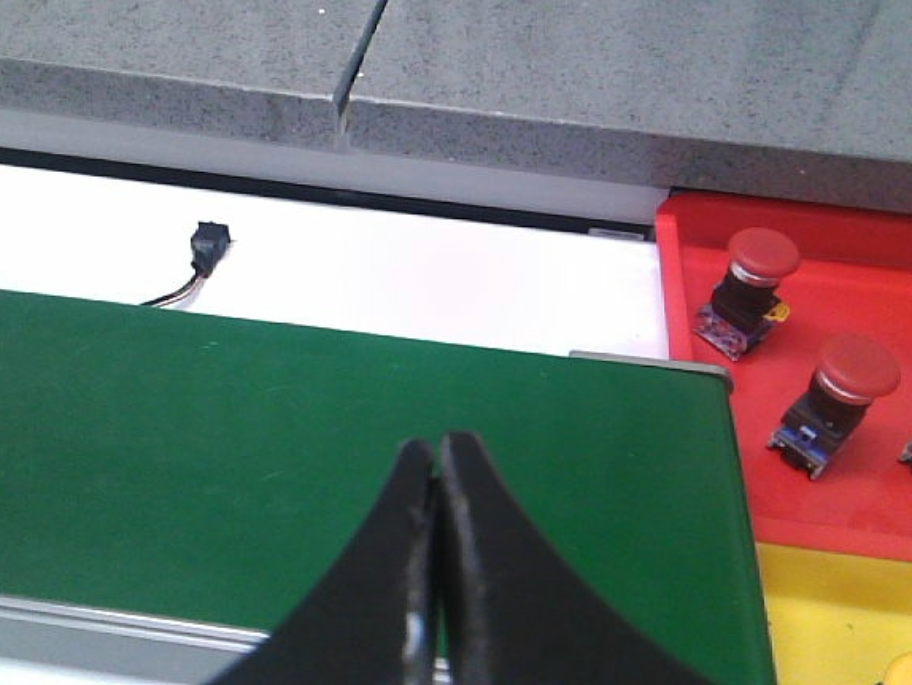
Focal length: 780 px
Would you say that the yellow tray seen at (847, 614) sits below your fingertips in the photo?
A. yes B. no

A.

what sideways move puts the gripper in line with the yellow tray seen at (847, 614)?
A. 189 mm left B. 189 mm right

B.

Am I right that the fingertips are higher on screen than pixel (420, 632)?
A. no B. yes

B.

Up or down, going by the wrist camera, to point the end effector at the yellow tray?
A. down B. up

A.

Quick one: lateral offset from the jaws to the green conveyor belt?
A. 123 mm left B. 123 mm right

A.

